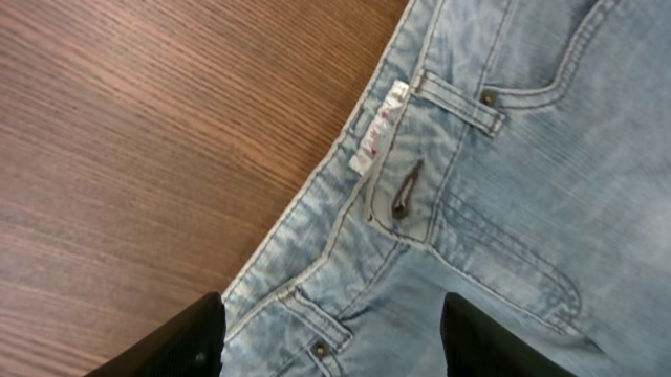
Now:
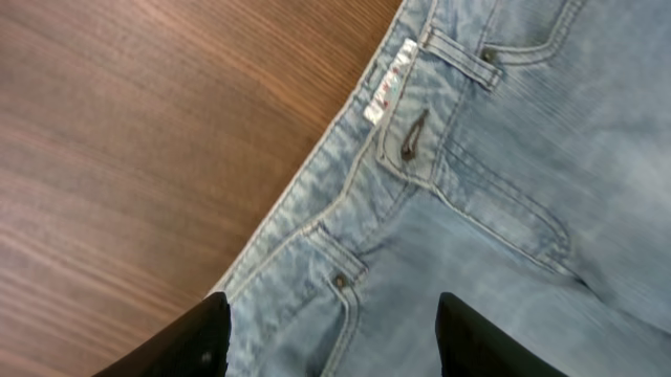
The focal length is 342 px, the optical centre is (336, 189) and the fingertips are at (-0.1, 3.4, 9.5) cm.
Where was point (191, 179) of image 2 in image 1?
[161, 256]
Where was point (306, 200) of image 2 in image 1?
[282, 259]
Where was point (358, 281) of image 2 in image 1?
[341, 349]
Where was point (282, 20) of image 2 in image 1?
[255, 76]
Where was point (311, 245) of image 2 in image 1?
[288, 311]
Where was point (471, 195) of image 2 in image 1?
[470, 252]
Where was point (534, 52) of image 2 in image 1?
[540, 95]
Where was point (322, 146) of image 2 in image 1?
[301, 198]
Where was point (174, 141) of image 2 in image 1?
[139, 217]
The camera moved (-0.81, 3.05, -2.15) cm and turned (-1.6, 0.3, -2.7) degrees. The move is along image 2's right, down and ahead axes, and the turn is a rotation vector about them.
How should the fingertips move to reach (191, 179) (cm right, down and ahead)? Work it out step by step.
Match in image 1: (161, 256)
Lens distortion: small
With the camera's turn undone = (161, 256) rotated by (1.6, -0.3, 2.7) degrees = (157, 238)
Shift in y = 238 - 179 = 59 px
Pixels from centre = 238 - 189 = 49 px
Depth = (focal length * move down - pixels from centre * move ahead) / shift = (342 * 3.05 - 49 * (-2.15)) / 59 = (1043.1 - (-105.35)) / 59 = 1148.45 / 59 = 19.5 cm
Right of the camera = (x - centre x) * depth / focal length = (191 - 336) * 19.5 / 342 = -8.3 cm
Down from the camera = (y - centre y) * depth / focal length = (179 - 189) * 19.5 / 342 = -0.6 cm
Offset = (right, down, depth) - fingertips = (-8.3, -0.6, 19.5) - (-0.1, 3.4, 9.5) = (-8.2, -4.0, 10.0) cm
Between the fingers? no
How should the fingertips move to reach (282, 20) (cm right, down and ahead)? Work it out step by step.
Match in image 1: (255, 76)
Lens distortion: small
With the camera's turn undone = (255, 76) rotated by (1.6, -0.3, 2.7) degrees = (258, 61)
Shift in y = 61 - 20 = 41 px
Pixels from centre = 61 - 189 = -128 px
Depth = (focal length * move down - pixels from centre * move ahead) / shift = (342 * 3.05 - (-128) * (-2.15)) / 41 = (1043.1 - 275.2) / 41 = 767.9 / 41 = 18.7 cm
Right of the camera = (x - centre x) * depth / focal length = (282 - 336) * 18.7 / 342 = -3.0 cm
Down from the camera = (y - centre y) * depth / focal length = (20 - 189) * 18.7 / 342 = -9.2 cm
Offset = (right, down, depth) - fingertips = (-3.0, -9.2, 18.7) - (-0.1, 3.4, 9.5) = (-2.9, -12.6, 9.2) cm
Between the fingers? no
